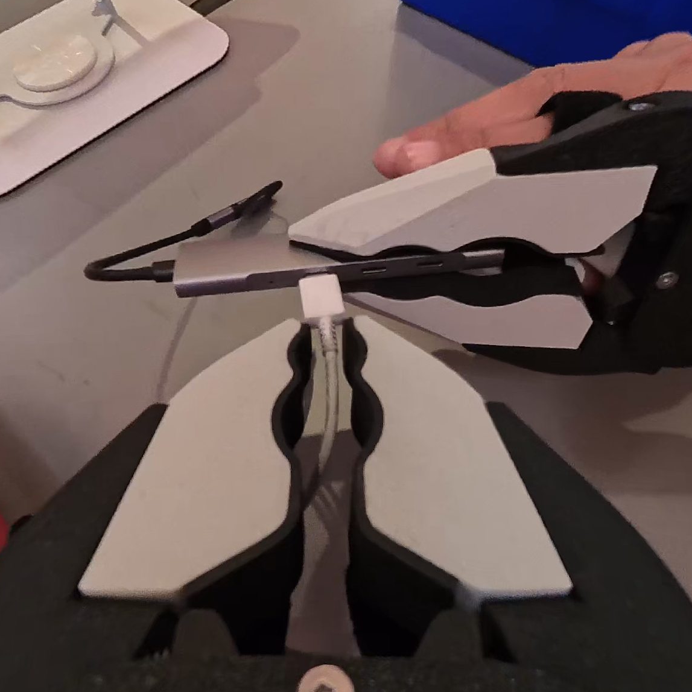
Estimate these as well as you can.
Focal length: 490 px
* **depth of the point at (101,274) (inches):** 6.7
* **the point at (441,304) z-depth (inches):** 6.3
* **depth of the point at (39,521) (inches):** 2.7
